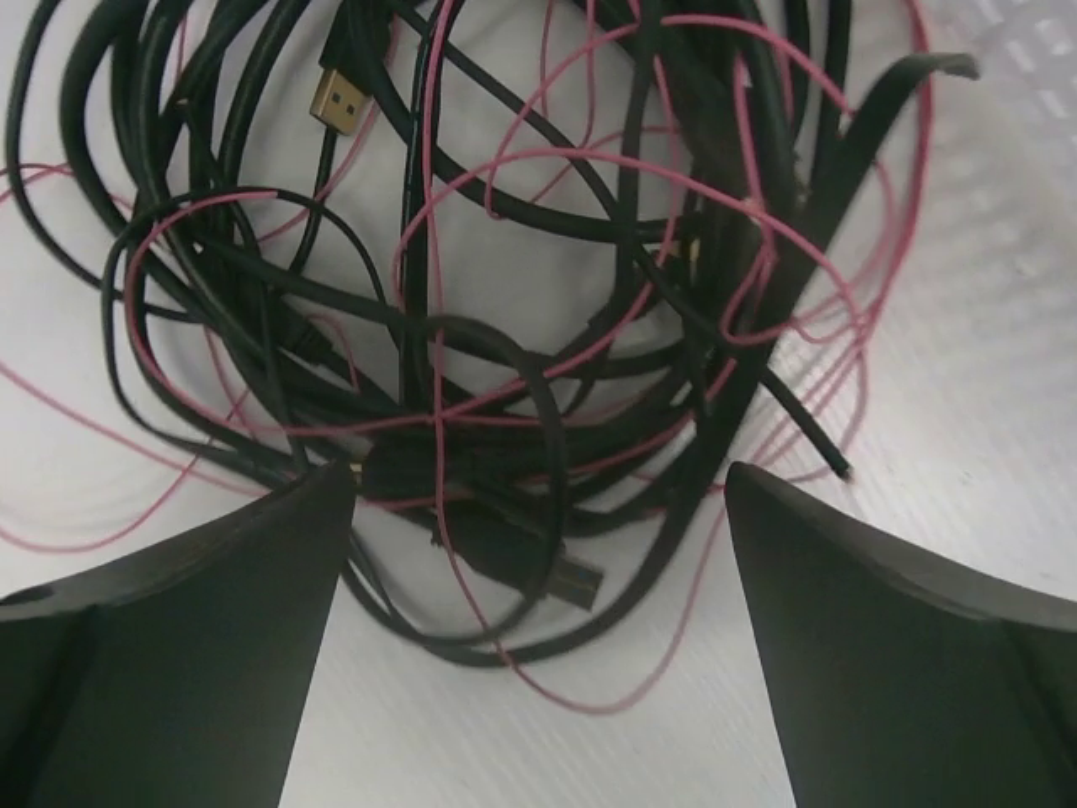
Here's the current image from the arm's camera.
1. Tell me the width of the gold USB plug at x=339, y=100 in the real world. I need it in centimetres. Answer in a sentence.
The physical width of the gold USB plug at x=339, y=100 comes out to 1.4cm.
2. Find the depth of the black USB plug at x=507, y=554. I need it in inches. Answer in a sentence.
Along the camera's viewing axis, the black USB plug at x=507, y=554 is 7.9in out.
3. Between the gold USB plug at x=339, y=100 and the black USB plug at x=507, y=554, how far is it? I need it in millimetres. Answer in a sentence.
In the real scene, the black USB plug at x=507, y=554 and the gold USB plug at x=339, y=100 are separated by 147mm, point to point.
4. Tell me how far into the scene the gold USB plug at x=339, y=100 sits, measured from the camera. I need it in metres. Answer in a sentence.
From the lens, the gold USB plug at x=339, y=100 is about 0.199m away.
